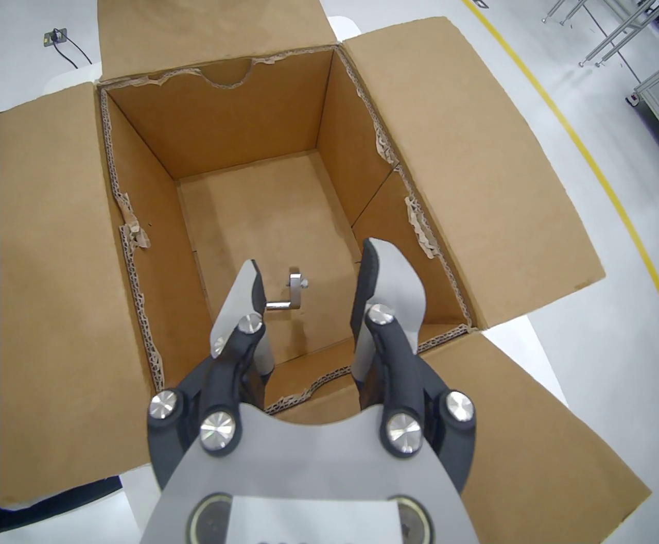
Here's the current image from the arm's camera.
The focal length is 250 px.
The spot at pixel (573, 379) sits 40.2 inches from the camera.
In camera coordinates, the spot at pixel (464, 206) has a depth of 7.7 inches.
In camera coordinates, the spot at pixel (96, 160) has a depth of 7.0 inches.
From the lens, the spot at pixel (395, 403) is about 2.5 inches away.
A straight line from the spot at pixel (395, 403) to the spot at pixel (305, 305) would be 10.4 inches long.
